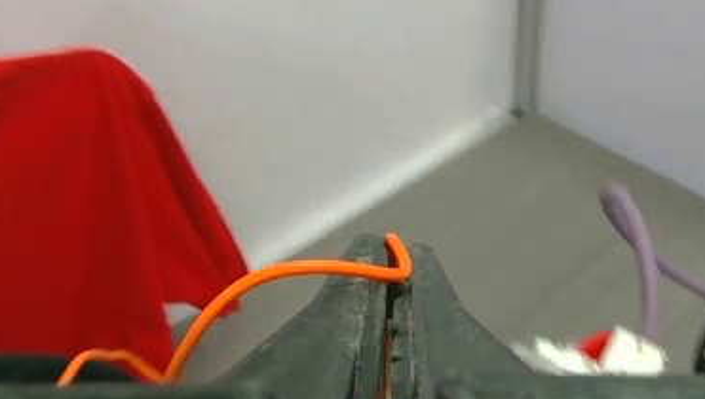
[request] The spot at (314,151) closer than 200cm to the lens? Yes or no?
[reply] yes
[request] Camera-to-spot at (228,348) range in centimetres? Number only.
[reply] 89.0
[request] Give me the depth of the spot at (365,69). Use centimetres. Number only.
[reply] 98.3
[request] What's the length of the vector from the spot at (569,257) to the spot at (314,151) in centimetres? Number only.
[reply] 32.6
